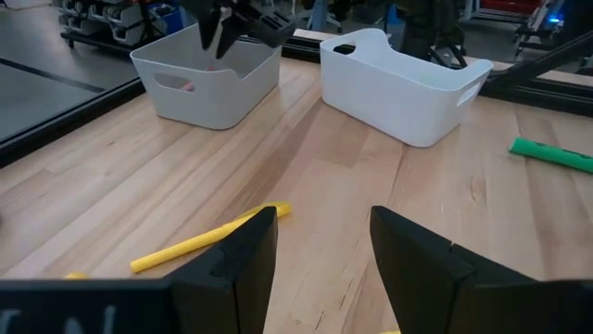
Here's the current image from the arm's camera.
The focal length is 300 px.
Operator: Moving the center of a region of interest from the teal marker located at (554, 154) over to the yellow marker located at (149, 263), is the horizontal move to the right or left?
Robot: left
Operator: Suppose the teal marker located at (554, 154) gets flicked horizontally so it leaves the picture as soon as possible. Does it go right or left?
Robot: right
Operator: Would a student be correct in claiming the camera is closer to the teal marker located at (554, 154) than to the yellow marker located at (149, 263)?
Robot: no
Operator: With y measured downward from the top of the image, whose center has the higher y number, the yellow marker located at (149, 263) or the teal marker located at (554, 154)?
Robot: the yellow marker
